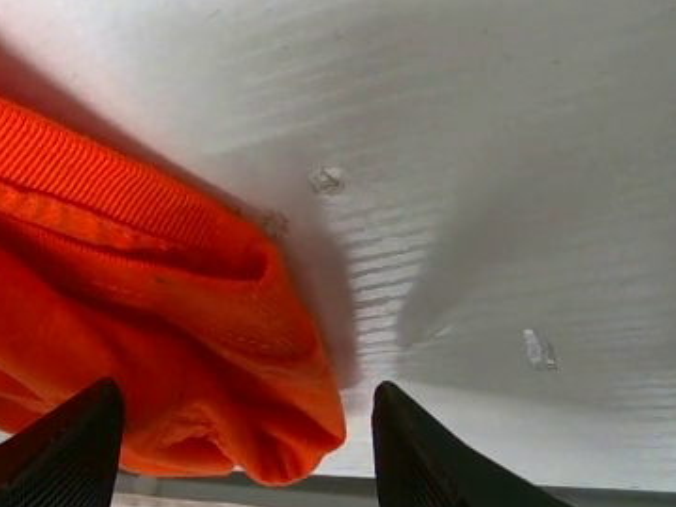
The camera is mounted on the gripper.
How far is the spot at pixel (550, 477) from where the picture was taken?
17.4 centimeters
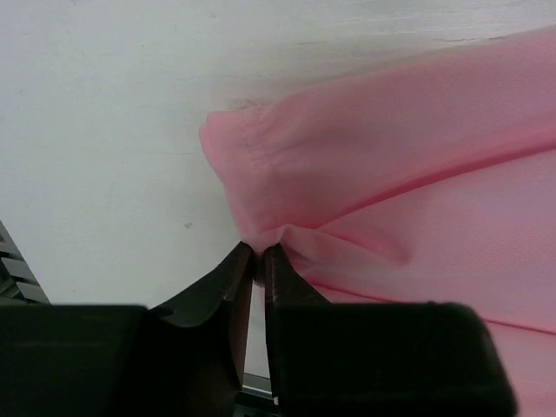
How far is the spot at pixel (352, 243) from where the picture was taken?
15.0 centimeters
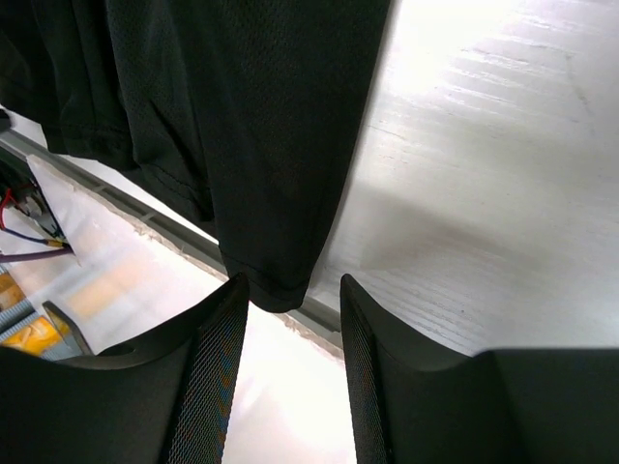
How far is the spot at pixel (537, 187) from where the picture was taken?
9.2 centimeters
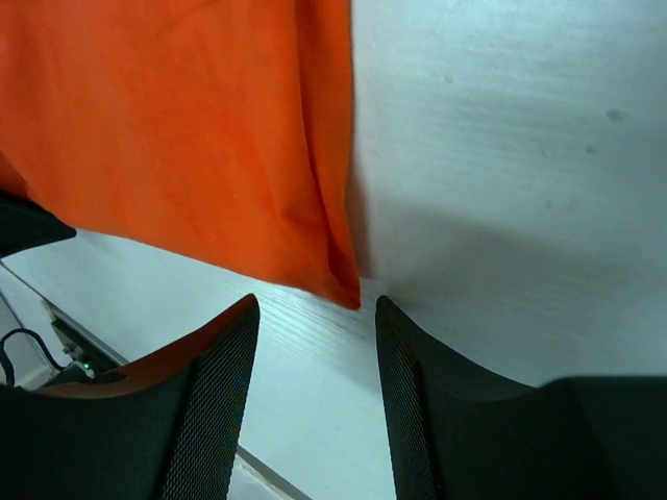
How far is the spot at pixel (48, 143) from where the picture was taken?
19.8 centimeters
